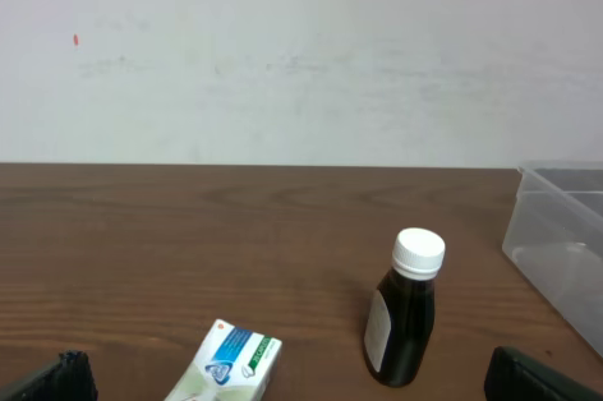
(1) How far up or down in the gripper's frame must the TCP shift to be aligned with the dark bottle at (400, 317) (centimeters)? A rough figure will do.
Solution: down: 10 cm
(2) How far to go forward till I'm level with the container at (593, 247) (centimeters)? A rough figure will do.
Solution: ~21 cm
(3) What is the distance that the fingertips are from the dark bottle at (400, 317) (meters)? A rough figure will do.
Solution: ~0.19 m
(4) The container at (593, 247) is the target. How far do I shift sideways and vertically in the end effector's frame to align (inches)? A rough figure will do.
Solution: right: 10 in, down: 3 in
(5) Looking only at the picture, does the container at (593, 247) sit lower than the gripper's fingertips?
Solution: no
